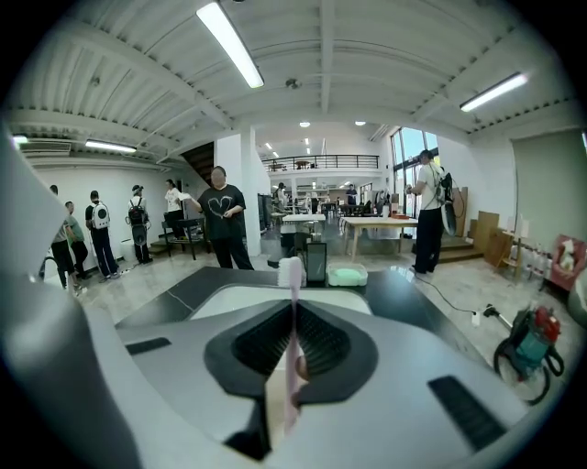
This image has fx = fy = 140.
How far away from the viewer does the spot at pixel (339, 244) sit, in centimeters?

Maybe 202.1 cm.

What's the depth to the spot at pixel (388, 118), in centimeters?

I'd say 139.8 cm.

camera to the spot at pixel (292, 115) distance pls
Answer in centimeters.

159.5 cm from the camera.

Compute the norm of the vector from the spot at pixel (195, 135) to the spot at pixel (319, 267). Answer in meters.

Estimated: 2.900 m.

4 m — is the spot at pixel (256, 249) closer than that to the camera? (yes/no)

Yes

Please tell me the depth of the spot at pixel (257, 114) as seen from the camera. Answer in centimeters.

163.8 cm, roughly.

